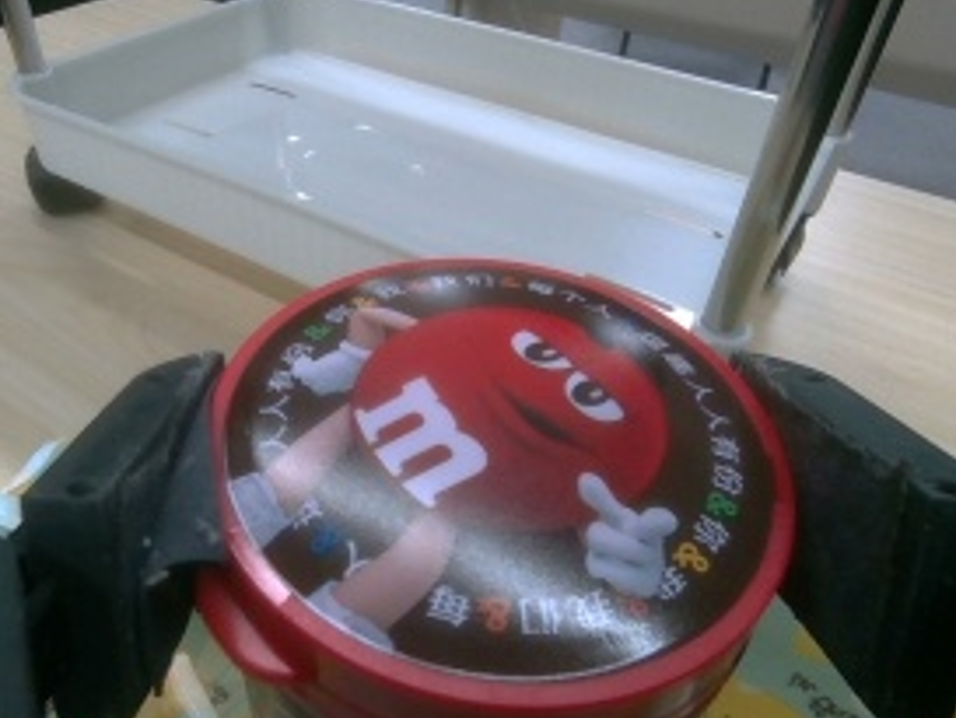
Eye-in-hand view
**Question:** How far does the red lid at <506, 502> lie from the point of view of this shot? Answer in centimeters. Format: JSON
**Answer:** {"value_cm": 7.5}

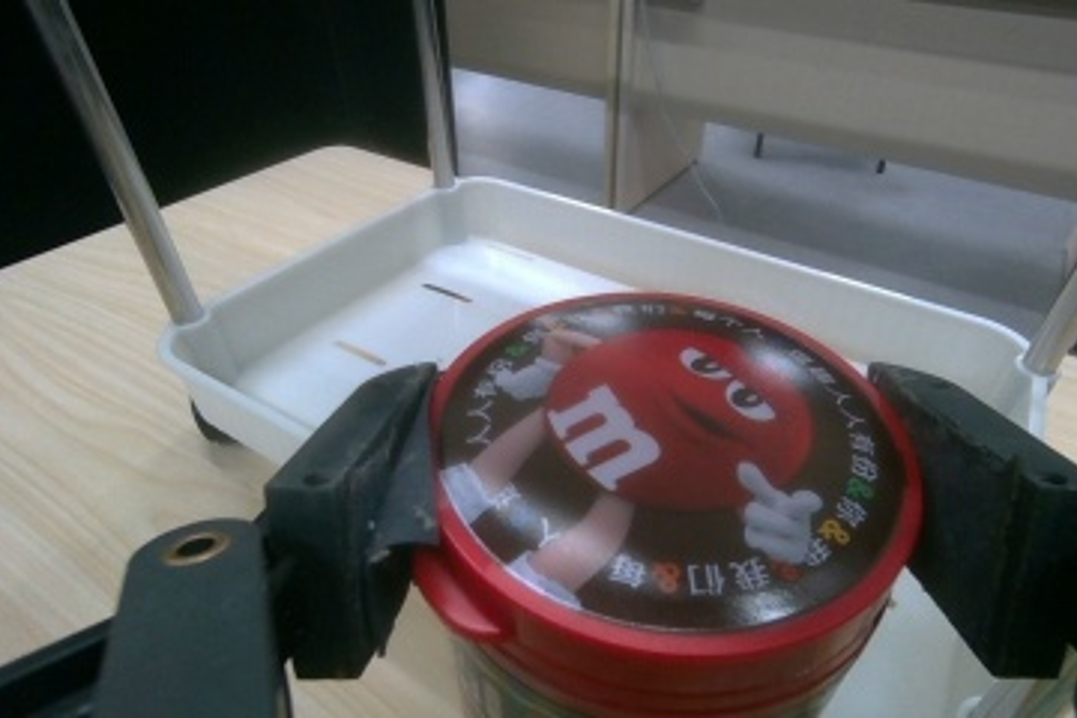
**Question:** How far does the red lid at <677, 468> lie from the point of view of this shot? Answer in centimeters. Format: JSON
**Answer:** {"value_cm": 7.8}

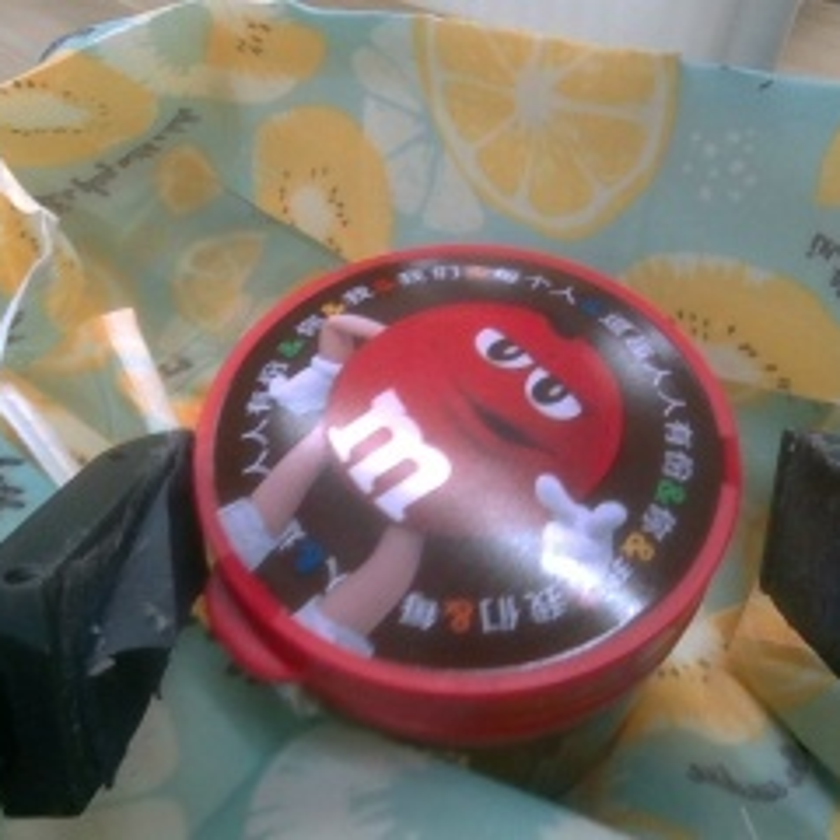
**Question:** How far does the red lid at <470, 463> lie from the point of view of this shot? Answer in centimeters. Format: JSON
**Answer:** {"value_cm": 9.7}

